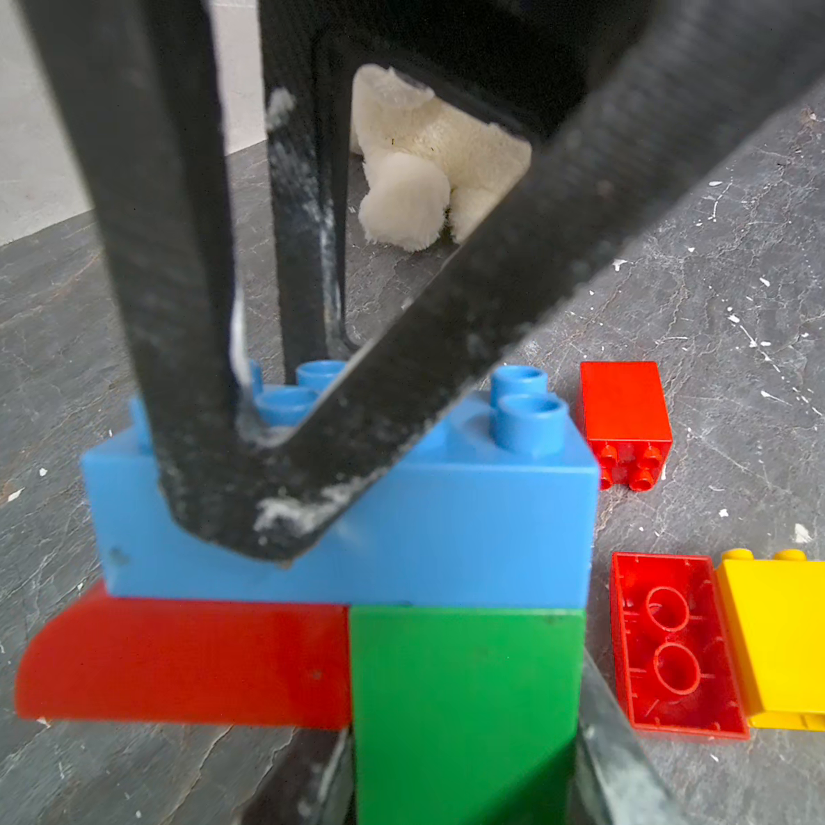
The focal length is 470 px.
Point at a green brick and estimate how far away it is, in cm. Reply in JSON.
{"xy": [467, 679], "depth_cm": 6.3}
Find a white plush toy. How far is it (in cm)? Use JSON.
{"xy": [439, 161], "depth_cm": 28.8}
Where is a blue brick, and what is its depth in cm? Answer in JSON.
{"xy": [508, 537], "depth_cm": 5.9}
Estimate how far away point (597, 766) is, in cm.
6.2
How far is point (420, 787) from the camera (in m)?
0.066
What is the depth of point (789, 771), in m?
0.141
